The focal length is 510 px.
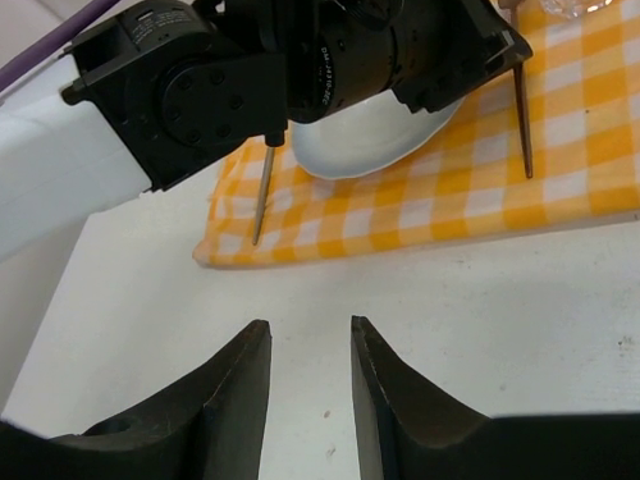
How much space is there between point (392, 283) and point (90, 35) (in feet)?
0.82

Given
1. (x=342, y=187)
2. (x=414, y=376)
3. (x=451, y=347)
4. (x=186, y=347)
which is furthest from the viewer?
(x=186, y=347)

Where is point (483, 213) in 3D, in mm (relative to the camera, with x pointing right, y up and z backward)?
(108, 18, -334)

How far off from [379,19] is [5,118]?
169 mm

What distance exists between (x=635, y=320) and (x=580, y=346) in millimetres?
32

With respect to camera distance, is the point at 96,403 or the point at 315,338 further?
the point at 96,403

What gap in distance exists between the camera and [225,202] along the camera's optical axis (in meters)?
0.53

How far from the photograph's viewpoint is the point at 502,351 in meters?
0.31

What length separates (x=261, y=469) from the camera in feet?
1.23

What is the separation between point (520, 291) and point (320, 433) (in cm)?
17.0

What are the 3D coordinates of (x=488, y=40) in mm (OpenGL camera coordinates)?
(94, 111, -284)

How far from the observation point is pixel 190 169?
0.756 ft

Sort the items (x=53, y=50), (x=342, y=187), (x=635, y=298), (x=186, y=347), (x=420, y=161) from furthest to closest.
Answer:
1. (x=186, y=347)
2. (x=342, y=187)
3. (x=420, y=161)
4. (x=635, y=298)
5. (x=53, y=50)

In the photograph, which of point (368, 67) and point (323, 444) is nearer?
point (368, 67)

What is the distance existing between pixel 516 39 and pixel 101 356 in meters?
0.52

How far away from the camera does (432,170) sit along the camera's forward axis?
0.38 metres

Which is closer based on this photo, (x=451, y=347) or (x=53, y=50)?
(x=53, y=50)

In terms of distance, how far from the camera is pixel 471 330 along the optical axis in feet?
1.07

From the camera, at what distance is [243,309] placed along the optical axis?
46.6cm

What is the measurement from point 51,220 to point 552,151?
0.959 ft

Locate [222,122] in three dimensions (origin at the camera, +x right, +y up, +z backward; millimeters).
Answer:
(-42, 51, -222)

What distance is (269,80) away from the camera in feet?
0.73

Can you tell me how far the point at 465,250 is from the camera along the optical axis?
1.167ft
